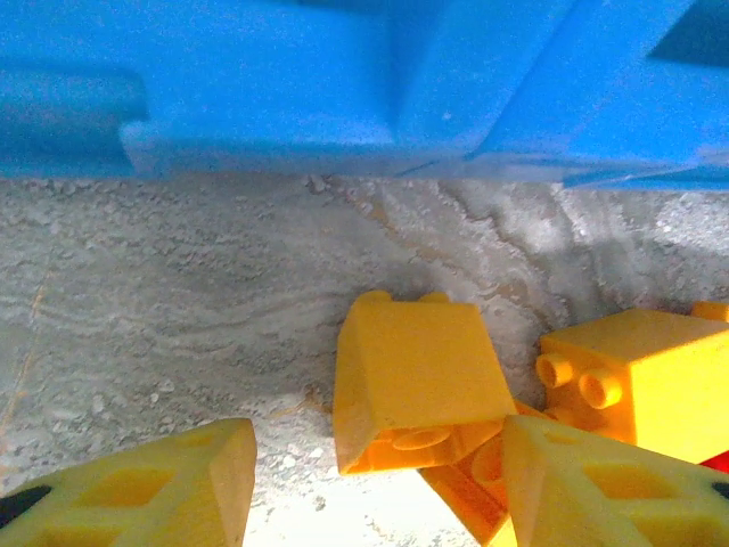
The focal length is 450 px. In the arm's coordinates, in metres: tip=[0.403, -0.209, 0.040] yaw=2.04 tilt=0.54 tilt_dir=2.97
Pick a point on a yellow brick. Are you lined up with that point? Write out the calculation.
Yellow brick: pixel (416, 377)
Going straight down, the gripper lands at: (376, 442)
Gap right in the image: about 0.007 m
Gap up in the image: about 0.014 m
Image right, in the arm's axes = (cos(yaw), sin(yaw)) = (cos(2.04), sin(2.04)) = (-0.452, 0.892)
Image up, in the arm's axes = (-sin(yaw), cos(yaw)) = (-0.892, -0.452)
Move = gap right * image right + gap up * image up = 0.007 * (-0.452, 0.892) + 0.014 * (-0.892, -0.452) = (-0.016, 0.000) m
Goal = tip + move = (0.403, -0.209) + (-0.016, 0.000) = (0.387, -0.209) m
Distance to move = sqrt((-0.016)^2 + 0.000^2) = 0.016 m
Lined up (within 0.02 m)? 0.016 < 0.02, so yes
